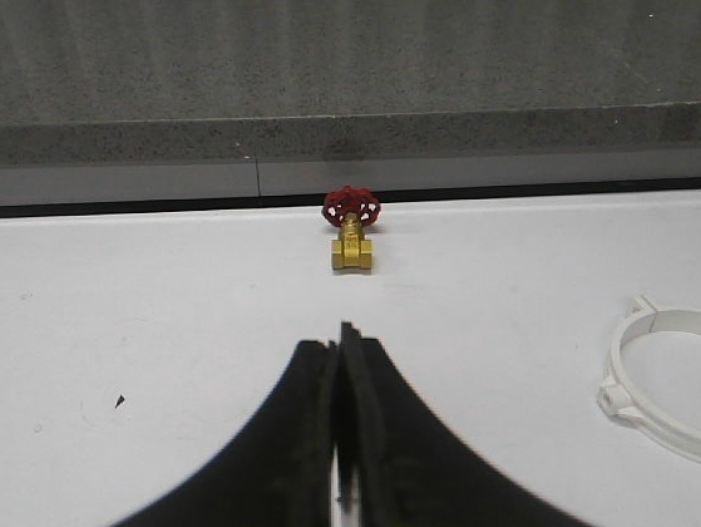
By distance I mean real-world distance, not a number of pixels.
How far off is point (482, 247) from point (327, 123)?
0.175 meters

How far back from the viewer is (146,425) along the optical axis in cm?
40.4

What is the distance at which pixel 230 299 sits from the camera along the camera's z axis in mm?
499

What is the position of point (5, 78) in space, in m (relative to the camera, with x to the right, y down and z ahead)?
(-0.346, -0.185, 0.606)

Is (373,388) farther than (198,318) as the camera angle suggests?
No

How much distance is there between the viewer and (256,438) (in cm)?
8.4

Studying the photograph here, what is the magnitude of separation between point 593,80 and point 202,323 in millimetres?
414

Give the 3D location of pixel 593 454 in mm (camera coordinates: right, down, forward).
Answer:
(148, 116, 386)

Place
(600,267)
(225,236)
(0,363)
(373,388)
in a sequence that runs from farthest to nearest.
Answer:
(225,236) > (600,267) > (0,363) > (373,388)

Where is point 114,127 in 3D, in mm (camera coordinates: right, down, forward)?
(-206, -119, 531)

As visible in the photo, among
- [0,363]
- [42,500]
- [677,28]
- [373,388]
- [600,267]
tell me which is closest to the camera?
[373,388]

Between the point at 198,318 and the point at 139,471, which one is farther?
the point at 198,318

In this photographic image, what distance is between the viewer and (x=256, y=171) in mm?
588

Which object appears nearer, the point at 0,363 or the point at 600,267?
the point at 0,363

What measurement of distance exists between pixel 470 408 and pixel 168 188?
0.357 meters

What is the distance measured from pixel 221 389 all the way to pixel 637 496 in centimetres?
26.4

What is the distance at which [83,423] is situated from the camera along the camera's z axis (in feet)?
1.330

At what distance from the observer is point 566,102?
538 mm

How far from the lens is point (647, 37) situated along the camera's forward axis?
664 millimetres

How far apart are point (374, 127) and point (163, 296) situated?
233 mm

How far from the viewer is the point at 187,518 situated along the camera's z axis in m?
0.063

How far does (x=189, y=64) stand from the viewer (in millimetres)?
632

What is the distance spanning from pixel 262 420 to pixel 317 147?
0.485m
